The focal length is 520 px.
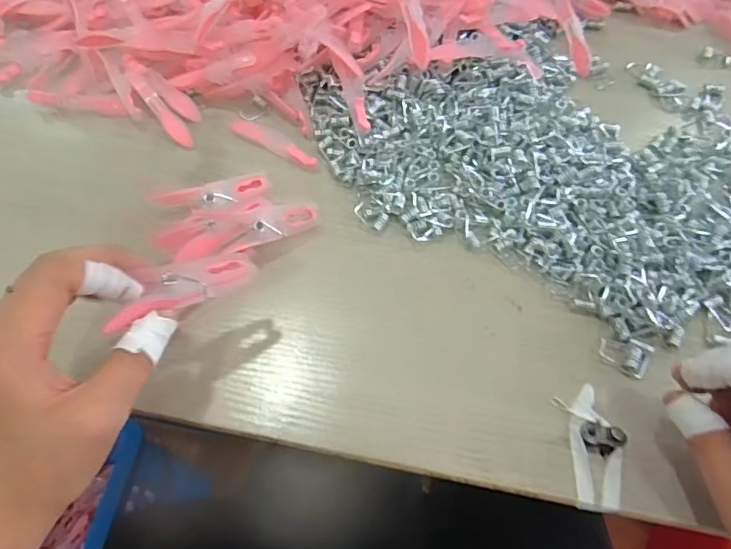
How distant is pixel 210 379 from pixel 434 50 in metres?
0.290

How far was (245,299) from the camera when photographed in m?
0.326

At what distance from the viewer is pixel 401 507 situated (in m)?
0.432

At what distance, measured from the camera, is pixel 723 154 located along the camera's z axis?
1.244 ft

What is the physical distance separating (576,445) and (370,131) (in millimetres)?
247

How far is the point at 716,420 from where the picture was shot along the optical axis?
248mm

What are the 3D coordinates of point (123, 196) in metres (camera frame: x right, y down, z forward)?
(-0.169, -0.055, 0.365)

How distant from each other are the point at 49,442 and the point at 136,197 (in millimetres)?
192

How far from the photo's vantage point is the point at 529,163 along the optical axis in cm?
36.1

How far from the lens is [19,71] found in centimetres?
42.2

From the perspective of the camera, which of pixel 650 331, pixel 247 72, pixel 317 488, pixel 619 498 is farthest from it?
pixel 317 488

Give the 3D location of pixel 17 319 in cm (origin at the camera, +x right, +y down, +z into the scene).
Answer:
(-14.2, 1.8, 21.3)

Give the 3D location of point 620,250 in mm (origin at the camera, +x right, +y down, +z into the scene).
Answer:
(161, -15, 330)

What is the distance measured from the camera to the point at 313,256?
344 mm

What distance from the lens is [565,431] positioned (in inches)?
11.41

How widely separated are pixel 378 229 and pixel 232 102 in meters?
0.169

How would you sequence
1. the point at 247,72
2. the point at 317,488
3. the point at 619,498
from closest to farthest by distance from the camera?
the point at 619,498, the point at 247,72, the point at 317,488

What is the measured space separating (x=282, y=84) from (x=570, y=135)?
0.716 feet

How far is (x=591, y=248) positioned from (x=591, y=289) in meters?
0.028

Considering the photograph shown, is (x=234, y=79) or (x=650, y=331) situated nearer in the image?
(x=650, y=331)

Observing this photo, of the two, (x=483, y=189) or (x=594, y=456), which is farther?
(x=483, y=189)

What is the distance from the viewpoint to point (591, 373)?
30.7 centimetres

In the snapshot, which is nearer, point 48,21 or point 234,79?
point 234,79
